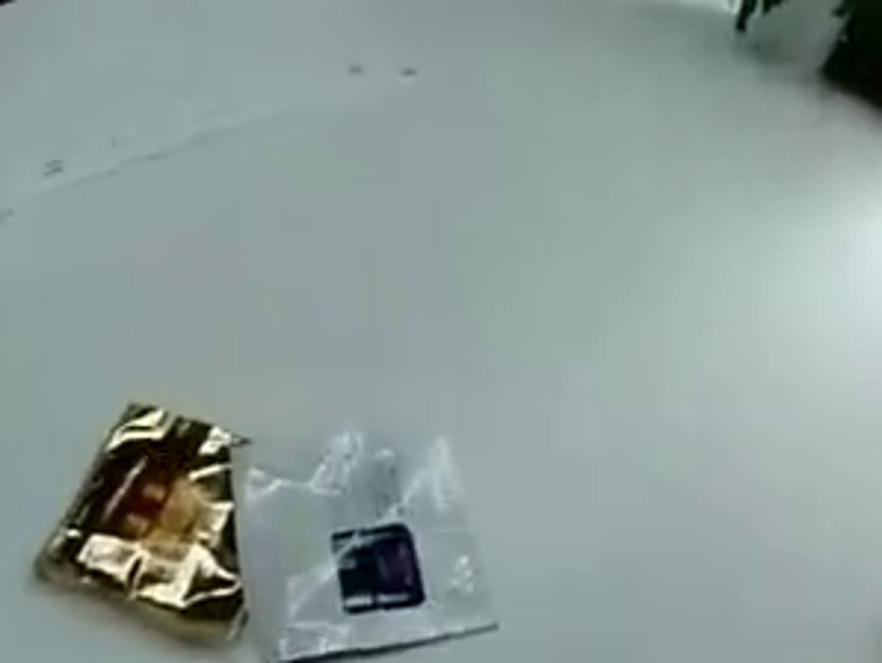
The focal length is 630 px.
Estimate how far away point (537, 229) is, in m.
0.27
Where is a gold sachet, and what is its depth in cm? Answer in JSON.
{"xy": [143, 537], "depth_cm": 15.3}
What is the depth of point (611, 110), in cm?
37.8
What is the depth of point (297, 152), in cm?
28.5
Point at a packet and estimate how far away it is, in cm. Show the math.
Position in the image: (353, 537)
Edge pixels: (243, 562), (465, 521)
Apparent size = sqrt((465 - 243)^2 + (562 - 521)^2) = 226 px
Real size ≈ 6.2 cm
Distance = focal length * real size / apparent size = 630 * 6.2 / 226 = 17.3 cm
